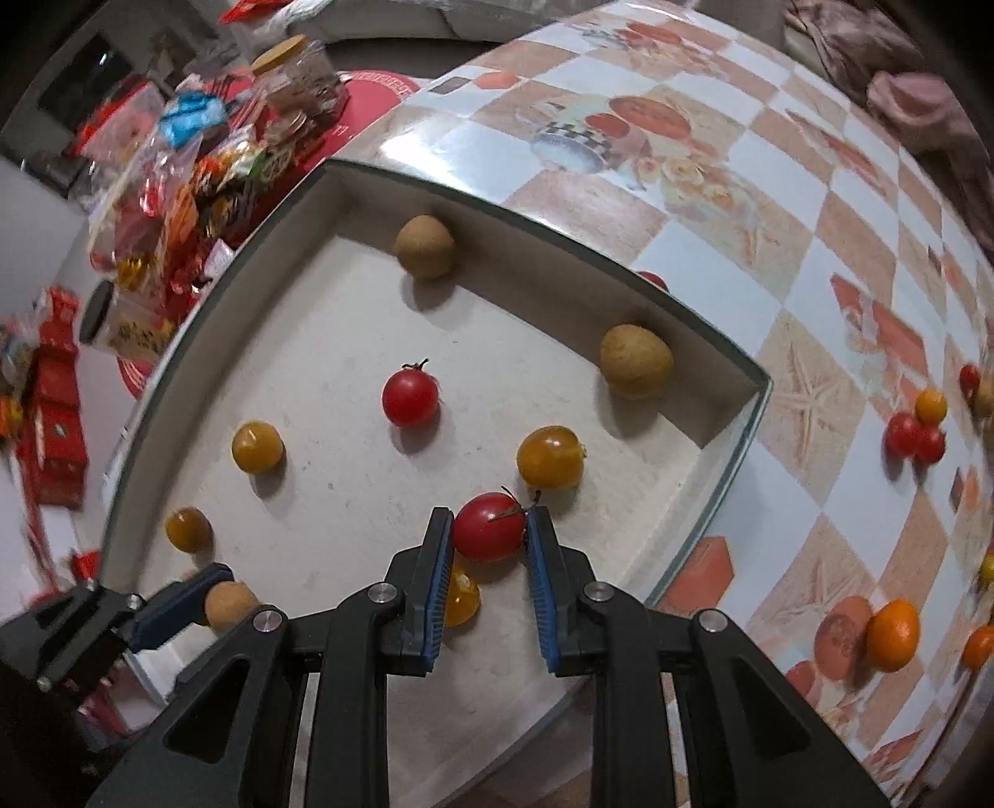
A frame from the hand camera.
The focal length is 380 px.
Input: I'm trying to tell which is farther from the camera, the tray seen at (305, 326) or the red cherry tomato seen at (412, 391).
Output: Given the tray seen at (305, 326) and the red cherry tomato seen at (412, 391), the farther one from the lens is the tray.
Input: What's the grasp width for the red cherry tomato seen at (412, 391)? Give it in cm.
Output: The width across the red cherry tomato seen at (412, 391) works out to 2.0 cm.
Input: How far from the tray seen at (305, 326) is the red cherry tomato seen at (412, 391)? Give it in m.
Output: The red cherry tomato seen at (412, 391) and the tray seen at (305, 326) sit about 0.076 m from each other.
